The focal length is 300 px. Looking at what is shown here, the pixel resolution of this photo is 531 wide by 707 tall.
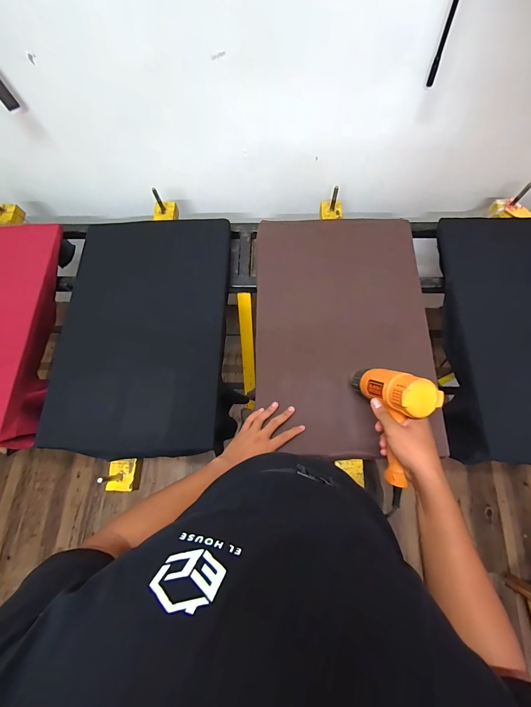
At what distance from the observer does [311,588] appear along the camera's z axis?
383mm

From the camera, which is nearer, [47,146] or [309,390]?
[309,390]

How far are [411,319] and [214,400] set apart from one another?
50.0 centimetres

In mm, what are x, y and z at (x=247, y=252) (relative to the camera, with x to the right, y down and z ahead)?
(-55, -303, 891)

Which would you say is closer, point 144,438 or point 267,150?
point 144,438

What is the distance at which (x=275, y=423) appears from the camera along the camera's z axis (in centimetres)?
62.4

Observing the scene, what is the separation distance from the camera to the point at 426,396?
45.4 centimetres

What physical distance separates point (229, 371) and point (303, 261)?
984mm

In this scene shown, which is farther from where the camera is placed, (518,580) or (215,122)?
(518,580)

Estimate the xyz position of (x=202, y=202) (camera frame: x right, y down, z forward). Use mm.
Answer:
(-220, -531, 1044)

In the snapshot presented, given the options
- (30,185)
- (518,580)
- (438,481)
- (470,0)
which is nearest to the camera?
(438,481)

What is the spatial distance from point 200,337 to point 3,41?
790 millimetres

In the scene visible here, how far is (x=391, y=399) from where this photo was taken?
0.484 metres

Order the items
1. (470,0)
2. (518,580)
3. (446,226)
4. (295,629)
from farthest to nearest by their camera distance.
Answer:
(518,580)
(446,226)
(470,0)
(295,629)

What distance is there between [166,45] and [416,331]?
0.898 meters

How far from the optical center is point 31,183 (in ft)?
3.342

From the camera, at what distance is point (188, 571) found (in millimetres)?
243

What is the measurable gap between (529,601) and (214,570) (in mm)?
1591

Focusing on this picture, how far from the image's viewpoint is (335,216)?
862mm

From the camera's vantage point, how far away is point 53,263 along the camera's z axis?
826 millimetres

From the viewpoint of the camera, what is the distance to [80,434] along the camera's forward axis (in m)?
0.661

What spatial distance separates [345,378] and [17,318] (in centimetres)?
102.2

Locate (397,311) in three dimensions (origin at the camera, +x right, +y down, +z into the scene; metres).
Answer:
(0.318, -0.101, 0.716)
